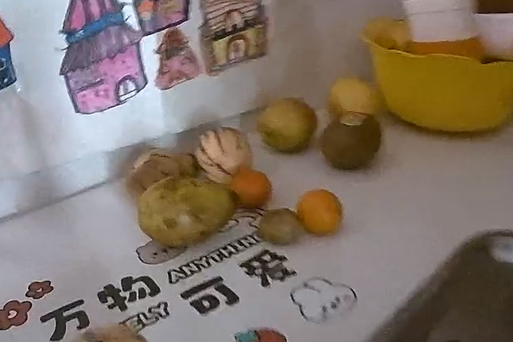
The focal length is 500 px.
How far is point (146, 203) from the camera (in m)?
0.35
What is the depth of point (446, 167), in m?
0.46
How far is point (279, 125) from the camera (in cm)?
48.0
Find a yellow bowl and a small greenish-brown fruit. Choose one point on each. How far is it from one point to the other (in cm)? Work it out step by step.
Yellow bowl: at (435, 92), depth: about 47.3 cm
Small greenish-brown fruit: at (280, 227), depth: about 36.6 cm
Offset in the image plane: about 20.9 cm
Depth offset = 47.3 - 36.6 = 10.7 cm
Distance = sqrt(offset in the image plane^2 + depth offset^2) = sqrt(20.9^2 + 10.7^2) = 23.5 cm
